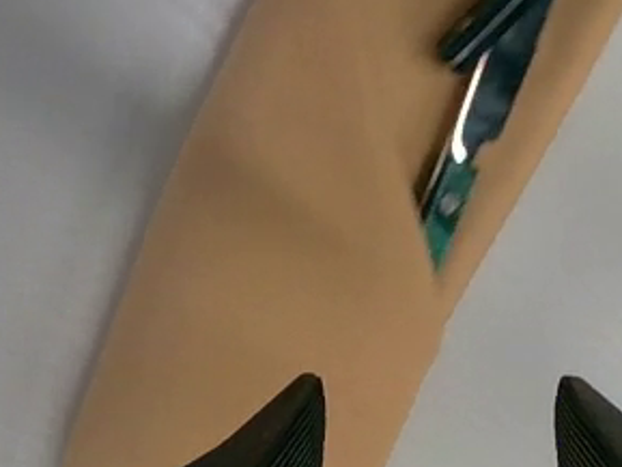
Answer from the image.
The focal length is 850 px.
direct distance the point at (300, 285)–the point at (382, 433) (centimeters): 5.3
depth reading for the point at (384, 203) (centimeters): 22.7
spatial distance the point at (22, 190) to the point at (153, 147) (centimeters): 3.4
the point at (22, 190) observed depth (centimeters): 22.8
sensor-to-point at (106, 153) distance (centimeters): 23.0
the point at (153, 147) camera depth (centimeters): 23.2
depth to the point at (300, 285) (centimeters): 22.8
